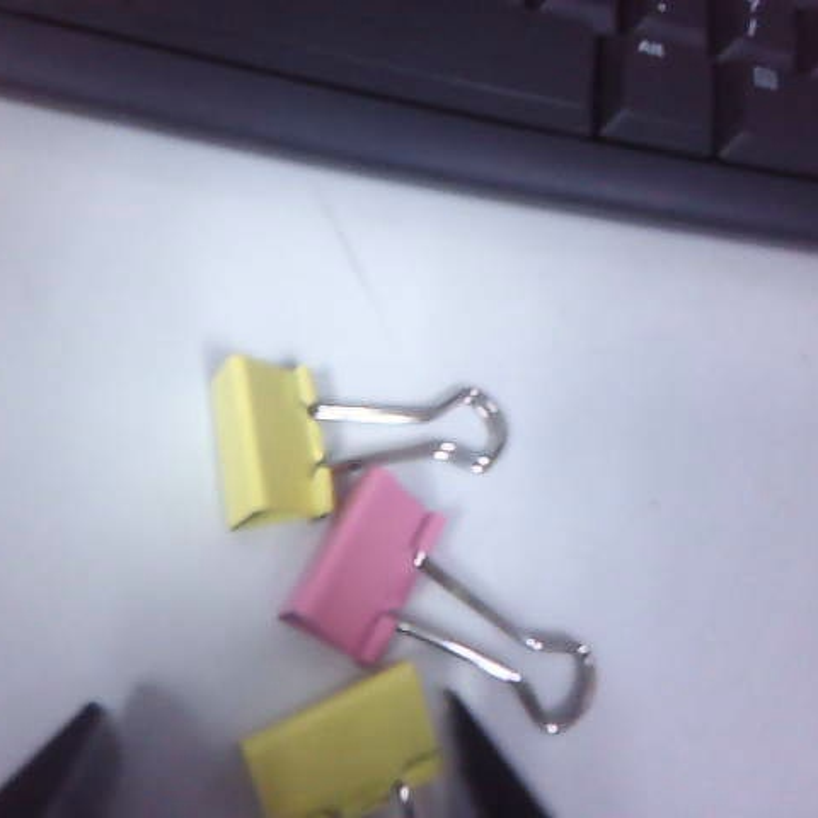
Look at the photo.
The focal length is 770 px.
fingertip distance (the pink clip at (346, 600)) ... 19 millimeters
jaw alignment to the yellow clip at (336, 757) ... 8 millimeters right, then 9 millimeters down
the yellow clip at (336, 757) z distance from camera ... 101 millimeters
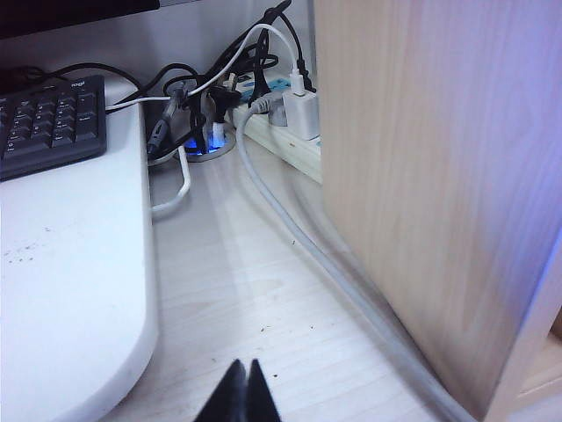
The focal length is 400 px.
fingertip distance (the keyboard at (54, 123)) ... 355 millimeters
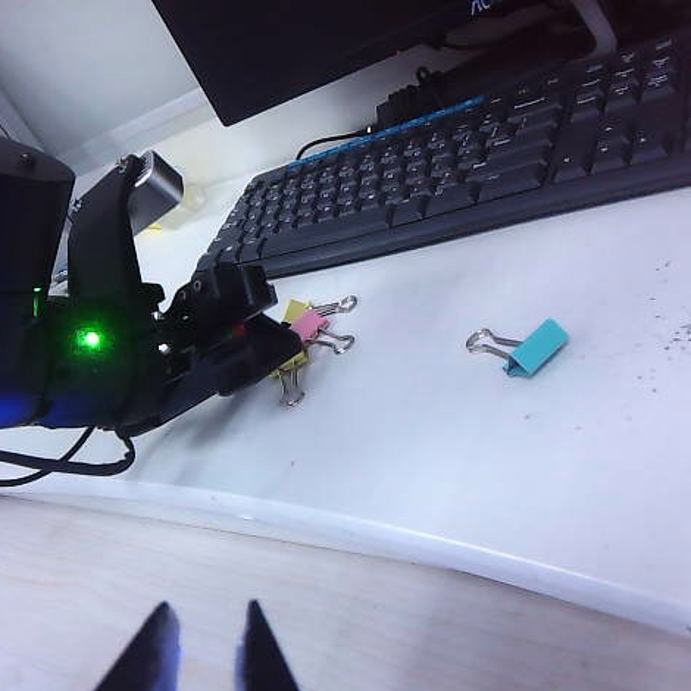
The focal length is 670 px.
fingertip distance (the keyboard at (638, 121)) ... 371 millimeters
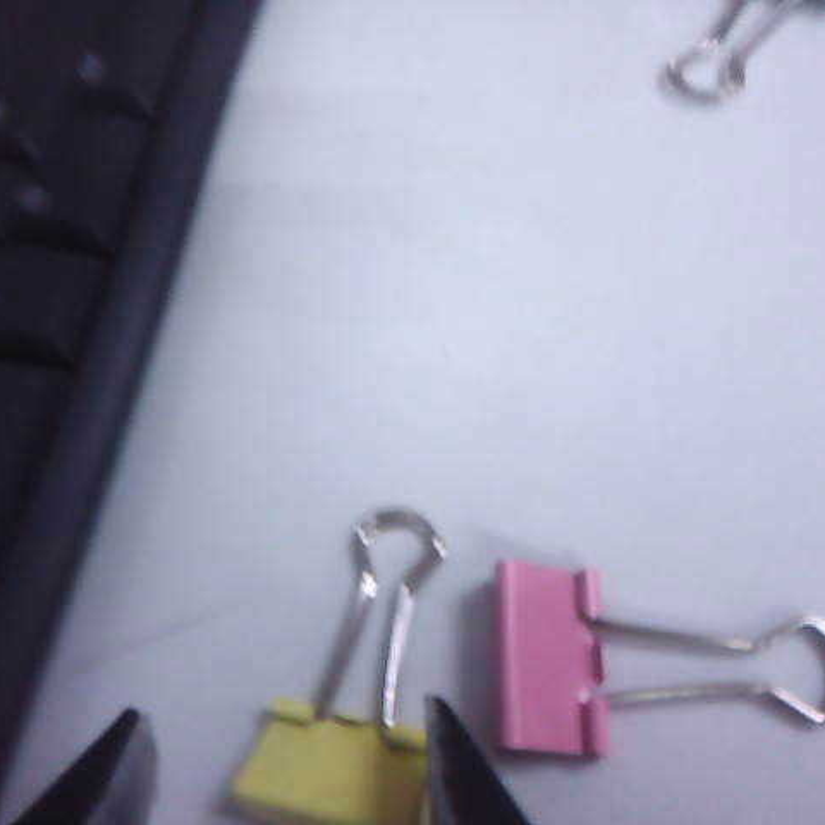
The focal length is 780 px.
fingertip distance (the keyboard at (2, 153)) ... 119 millimeters
